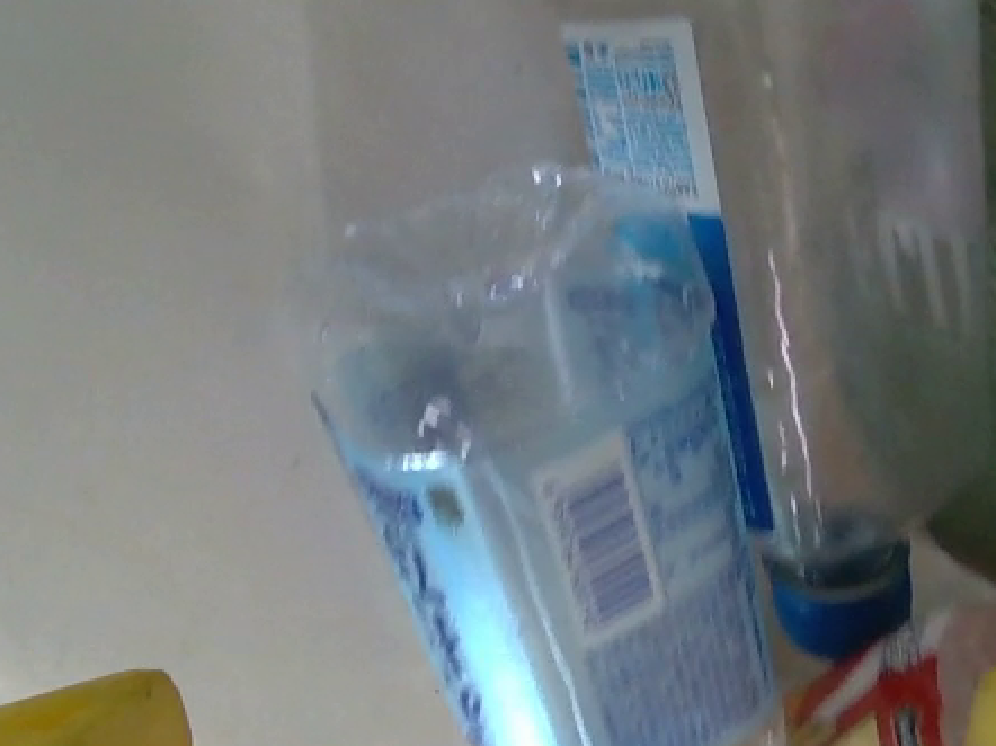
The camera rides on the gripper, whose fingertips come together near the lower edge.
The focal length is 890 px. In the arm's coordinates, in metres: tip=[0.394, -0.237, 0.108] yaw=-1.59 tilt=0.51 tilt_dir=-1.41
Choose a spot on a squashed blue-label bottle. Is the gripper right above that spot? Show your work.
Squashed blue-label bottle: at (557, 587)
Going straight down, the gripper lands at: (458, 571)
Error right in the picture ≈ 0.013 m
Error up in the picture ≈ -0.005 m
Picture right, in the arm's axes = (cos(yaw), sin(yaw)) = (cos(-1.59), sin(-1.59)) = (-0.019, -1.000)
Picture up, in the arm's axes = (-sin(yaw), cos(yaw)) = (1.000, -0.019)
Move = error right × picture right + error up × picture up = 0.013 × (-0.019, -1.000) + (-0.005) × (1.000, -0.019) = (-0.005, -0.013) m
Target = tip + move = (0.394, -0.237) + (-0.005, -0.013) = (0.389, -0.250) m
Length of the move = √((-0.005)² + (-0.013)²) = 0.014 m
Lined up (within 0.02 m)? 0.014 < 0.02, so yes
